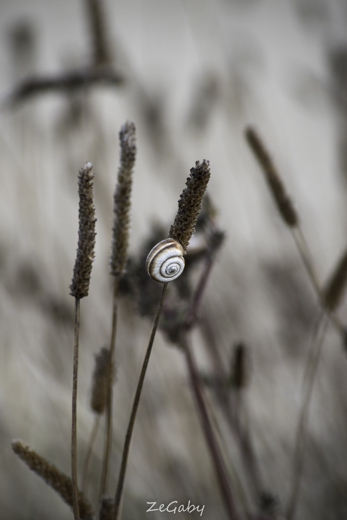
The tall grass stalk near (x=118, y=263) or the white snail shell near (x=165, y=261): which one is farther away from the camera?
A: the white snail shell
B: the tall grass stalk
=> B
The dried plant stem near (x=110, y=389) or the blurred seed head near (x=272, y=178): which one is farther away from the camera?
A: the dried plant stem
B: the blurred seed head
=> B
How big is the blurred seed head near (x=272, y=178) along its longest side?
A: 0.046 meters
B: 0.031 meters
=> A
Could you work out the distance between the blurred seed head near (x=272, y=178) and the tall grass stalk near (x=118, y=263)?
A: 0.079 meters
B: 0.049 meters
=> A
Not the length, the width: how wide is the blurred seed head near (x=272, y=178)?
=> 0.005 meters
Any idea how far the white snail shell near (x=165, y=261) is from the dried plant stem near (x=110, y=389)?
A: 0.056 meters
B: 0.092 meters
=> A
